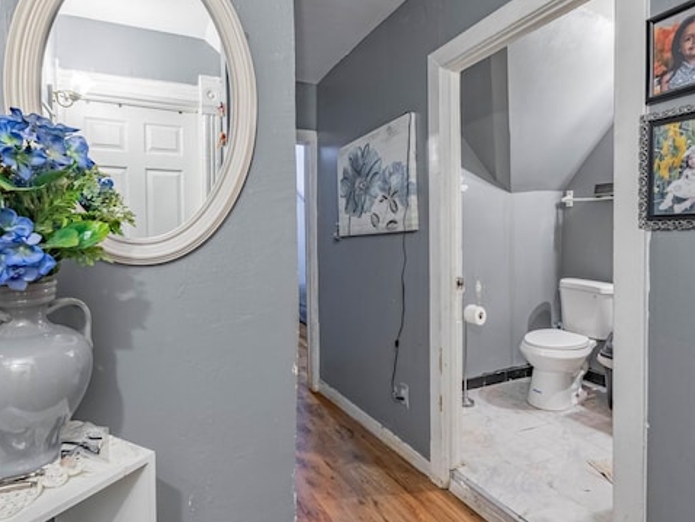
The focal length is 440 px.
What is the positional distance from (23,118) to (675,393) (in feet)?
5.11

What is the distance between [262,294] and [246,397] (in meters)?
0.28

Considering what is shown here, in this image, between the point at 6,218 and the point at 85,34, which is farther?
the point at 85,34

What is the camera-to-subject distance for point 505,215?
3.28m

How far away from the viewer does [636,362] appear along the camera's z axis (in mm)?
1229

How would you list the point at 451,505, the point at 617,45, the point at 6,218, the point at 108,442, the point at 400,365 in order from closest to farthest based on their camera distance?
1. the point at 6,218
2. the point at 108,442
3. the point at 617,45
4. the point at 451,505
5. the point at 400,365

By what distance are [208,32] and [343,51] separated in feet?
6.44

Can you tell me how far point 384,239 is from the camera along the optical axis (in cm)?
258

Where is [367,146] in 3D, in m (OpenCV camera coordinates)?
(0.12, -0.72, 2.65)

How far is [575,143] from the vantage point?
3.06 m

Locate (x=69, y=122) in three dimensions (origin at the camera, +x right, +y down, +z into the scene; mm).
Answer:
(-611, -307, 963)

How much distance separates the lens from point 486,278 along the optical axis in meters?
3.27

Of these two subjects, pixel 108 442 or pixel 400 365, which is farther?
pixel 400 365

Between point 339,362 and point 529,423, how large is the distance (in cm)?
132

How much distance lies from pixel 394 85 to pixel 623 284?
1.62 meters

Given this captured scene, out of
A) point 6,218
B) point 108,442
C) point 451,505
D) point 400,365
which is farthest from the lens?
point 400,365

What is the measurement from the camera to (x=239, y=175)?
1.13 metres

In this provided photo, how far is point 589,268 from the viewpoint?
3.29 meters

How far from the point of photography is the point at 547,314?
3515 millimetres

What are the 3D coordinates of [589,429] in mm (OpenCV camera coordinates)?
(1465, 1009, 2655)

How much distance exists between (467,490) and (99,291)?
1798 mm

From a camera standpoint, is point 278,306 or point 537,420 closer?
point 278,306

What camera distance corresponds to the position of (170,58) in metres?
1.05
